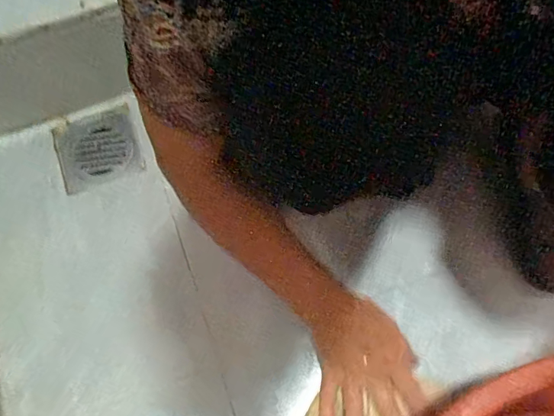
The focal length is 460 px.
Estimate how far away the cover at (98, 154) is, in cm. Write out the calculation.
Edge pixels: (58, 161), (137, 137)
Actual size ≈ 10.4 cm
Size in the image = √((137 - 58)² + (161 - 137)²) = 83 px
Distance = focal length × actual size / size in the image = 460 × 10.4 / 83 = 57.6 cm
